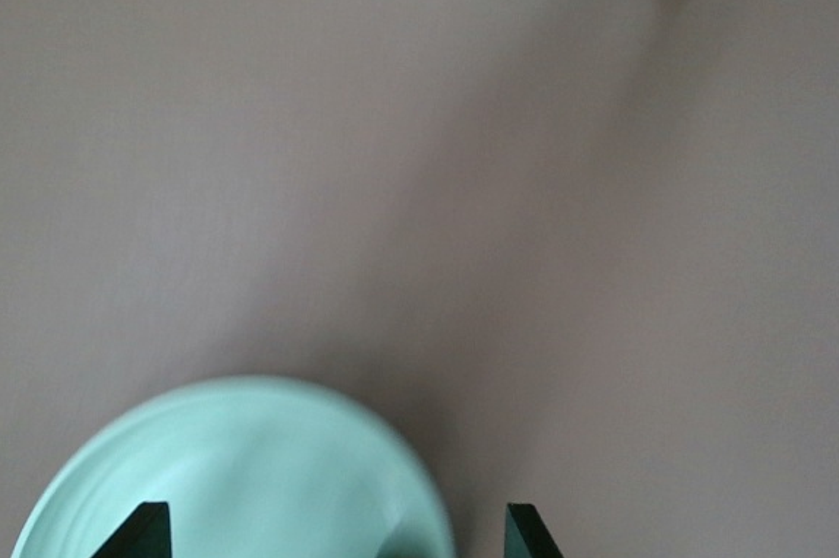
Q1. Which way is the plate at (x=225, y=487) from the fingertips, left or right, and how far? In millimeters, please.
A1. left: 61 millimeters

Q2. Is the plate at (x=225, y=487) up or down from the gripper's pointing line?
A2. down

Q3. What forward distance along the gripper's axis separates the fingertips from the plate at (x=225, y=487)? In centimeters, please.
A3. 10.2 centimeters

